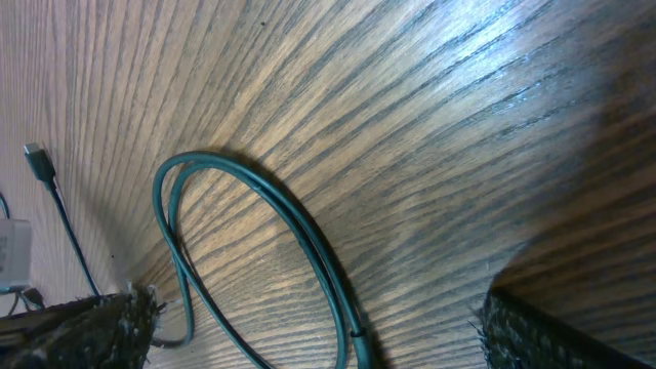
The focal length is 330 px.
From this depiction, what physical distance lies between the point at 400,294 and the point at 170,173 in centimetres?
12.6

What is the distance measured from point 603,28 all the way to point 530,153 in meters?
0.027

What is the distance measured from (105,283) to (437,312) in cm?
31.3

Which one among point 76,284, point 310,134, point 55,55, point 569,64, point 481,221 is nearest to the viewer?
point 569,64

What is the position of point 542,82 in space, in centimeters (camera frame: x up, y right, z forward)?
(2.2, 4.7, 7.1)

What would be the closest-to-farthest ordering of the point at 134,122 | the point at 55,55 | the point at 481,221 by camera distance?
the point at 481,221, the point at 134,122, the point at 55,55

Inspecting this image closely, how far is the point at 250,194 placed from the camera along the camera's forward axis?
0.140 m

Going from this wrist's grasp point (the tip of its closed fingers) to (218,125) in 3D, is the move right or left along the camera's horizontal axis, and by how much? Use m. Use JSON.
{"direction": "left", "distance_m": 0.043}

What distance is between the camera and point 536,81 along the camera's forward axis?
0.235 feet

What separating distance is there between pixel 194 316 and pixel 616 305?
0.714ft

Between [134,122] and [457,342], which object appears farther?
[134,122]

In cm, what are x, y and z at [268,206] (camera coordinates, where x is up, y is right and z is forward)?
(-1.0, -2.3, 13.6)

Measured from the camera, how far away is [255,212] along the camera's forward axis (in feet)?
0.466

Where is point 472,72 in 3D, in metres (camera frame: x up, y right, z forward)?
(0.026, 0.035, 0.078)

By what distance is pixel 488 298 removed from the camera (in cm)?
9.4

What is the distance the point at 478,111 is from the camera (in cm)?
8.0

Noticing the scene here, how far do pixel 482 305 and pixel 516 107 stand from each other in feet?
0.193

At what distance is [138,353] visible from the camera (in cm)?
8.6

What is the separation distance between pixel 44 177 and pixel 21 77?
0.083 m

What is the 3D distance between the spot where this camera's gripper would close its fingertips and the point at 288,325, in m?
0.075

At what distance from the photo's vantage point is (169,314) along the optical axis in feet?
0.789

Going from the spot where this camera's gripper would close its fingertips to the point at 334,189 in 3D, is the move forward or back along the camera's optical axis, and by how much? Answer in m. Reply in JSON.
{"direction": "forward", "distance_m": 0.018}

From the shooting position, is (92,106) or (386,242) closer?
(386,242)

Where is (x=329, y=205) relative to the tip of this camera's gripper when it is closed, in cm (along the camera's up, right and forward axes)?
(2.7, 0.2, 2.3)

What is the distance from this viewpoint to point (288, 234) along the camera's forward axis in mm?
135

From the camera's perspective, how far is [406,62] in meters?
0.085
